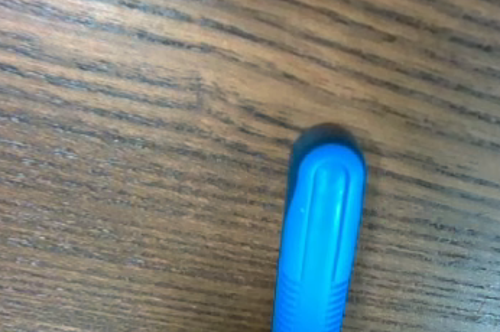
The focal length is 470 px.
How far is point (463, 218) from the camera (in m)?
0.08
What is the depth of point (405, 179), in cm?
7.4
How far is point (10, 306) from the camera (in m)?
0.09
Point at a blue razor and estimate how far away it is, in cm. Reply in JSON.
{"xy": [327, 176], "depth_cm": 6.6}
